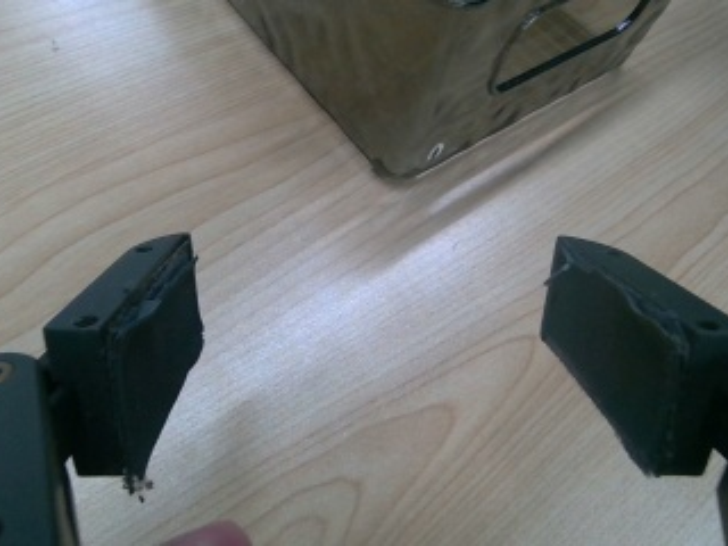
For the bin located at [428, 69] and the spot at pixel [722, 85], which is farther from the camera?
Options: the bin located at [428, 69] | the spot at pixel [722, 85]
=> the spot at pixel [722, 85]
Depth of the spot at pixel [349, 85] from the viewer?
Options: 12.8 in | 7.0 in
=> 7.0 in
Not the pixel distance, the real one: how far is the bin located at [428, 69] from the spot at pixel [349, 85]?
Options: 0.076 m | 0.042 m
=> 0.042 m
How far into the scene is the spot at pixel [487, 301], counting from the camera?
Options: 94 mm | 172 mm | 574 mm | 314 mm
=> 172 mm
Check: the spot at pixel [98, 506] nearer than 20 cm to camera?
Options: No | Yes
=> Yes
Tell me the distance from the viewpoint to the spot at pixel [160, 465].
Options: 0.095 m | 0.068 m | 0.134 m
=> 0.134 m
